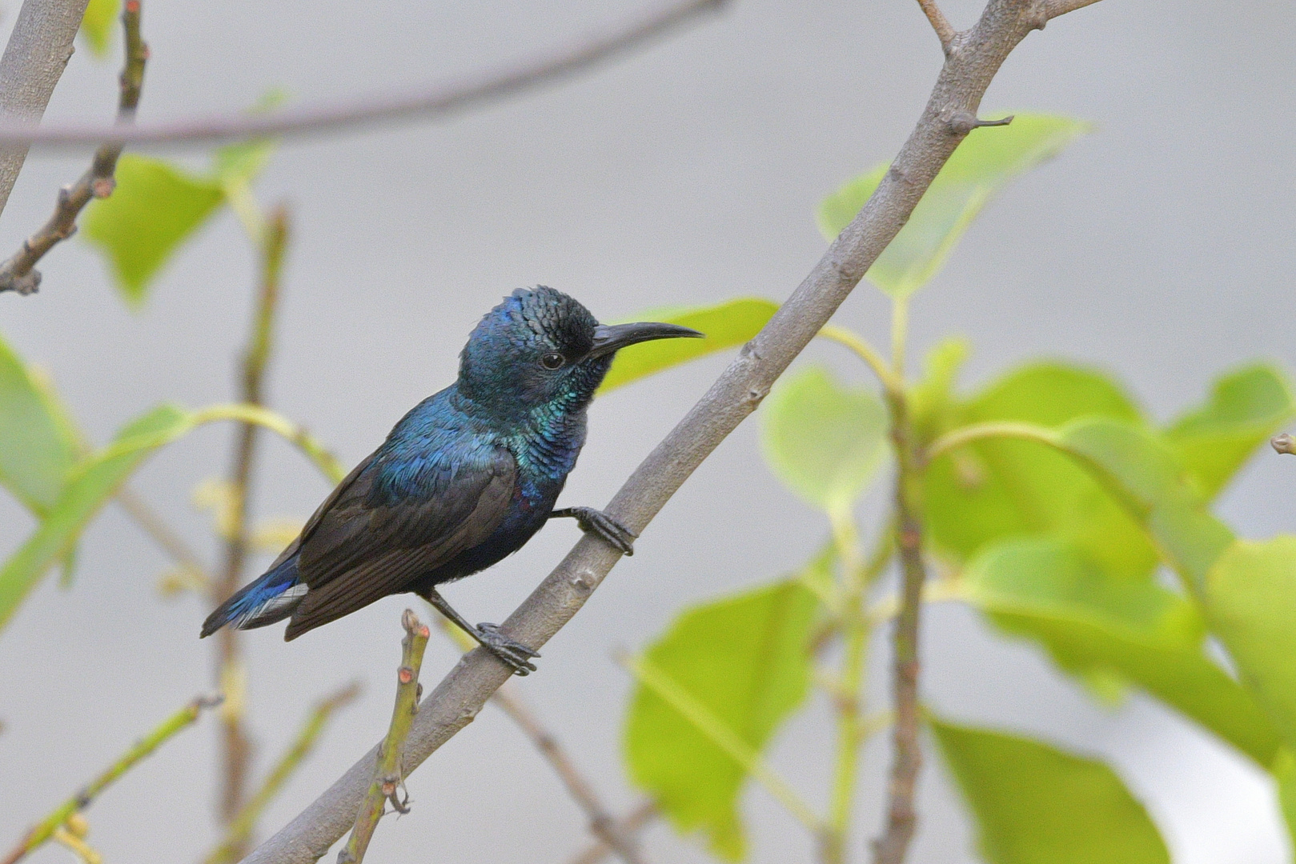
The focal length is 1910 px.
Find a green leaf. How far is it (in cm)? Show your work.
Position in the image: (1115, 632)
Edges: (980, 554), (1281, 738)
Size in pixels = √((1281 − 980)² + (738 − 554)²) = 353 px
True size ≈ 6.8 cm
Depth = focal length × true size / size in pixels = 1910 × 6.8 / 353 = 36.8 cm
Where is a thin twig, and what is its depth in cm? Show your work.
Position in the image: (238, 514)
Edges: (238, 855), (274, 213)
Size in pixels = √((274 − 238)² + (855 − 213)²) = 643 px
True size ≈ 13.4 cm
Depth = focal length × true size / size in pixels = 1910 × 13.4 / 643 = 39.8 cm
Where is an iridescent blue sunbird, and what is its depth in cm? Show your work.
Position in the image: (455, 476)
Edges: (202, 635), (673, 324)
Size in pixels = √((673 − 202)² + (635 − 324)²) = 564 px
True size ≈ 9.3 cm
Depth = focal length × true size / size in pixels = 1910 × 9.3 / 564 = 31.5 cm
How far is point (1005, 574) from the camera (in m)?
0.37
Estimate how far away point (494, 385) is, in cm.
32.2
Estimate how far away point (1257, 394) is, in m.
0.38
